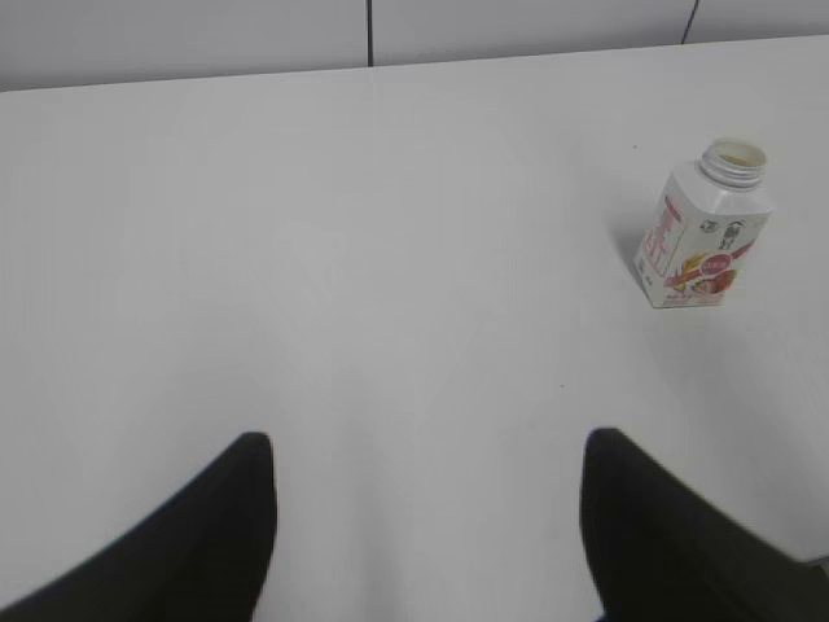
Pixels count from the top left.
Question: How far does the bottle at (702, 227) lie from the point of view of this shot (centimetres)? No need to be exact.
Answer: The camera is 41 cm from the bottle at (702, 227).

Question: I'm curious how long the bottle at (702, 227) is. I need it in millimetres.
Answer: About 127 mm.

